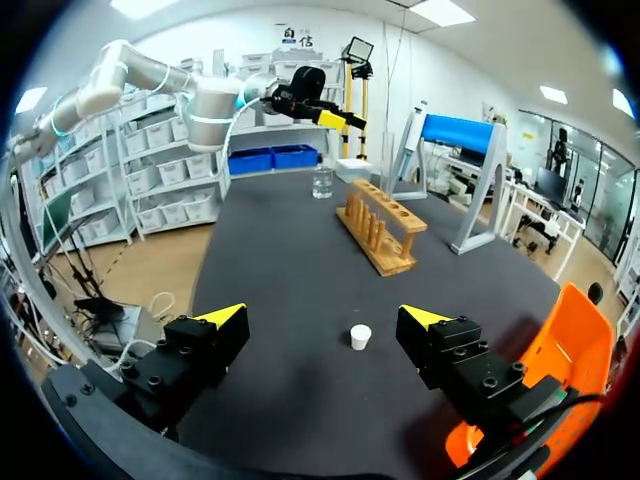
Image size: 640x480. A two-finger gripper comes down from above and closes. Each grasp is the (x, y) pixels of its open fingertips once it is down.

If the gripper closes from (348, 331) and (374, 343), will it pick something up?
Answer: Yes

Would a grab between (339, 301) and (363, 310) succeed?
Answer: No

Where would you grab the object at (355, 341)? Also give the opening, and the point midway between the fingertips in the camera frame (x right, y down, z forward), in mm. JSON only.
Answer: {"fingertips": [[340, 337], [377, 344]], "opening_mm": 43, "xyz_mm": [39, 122, 216]}

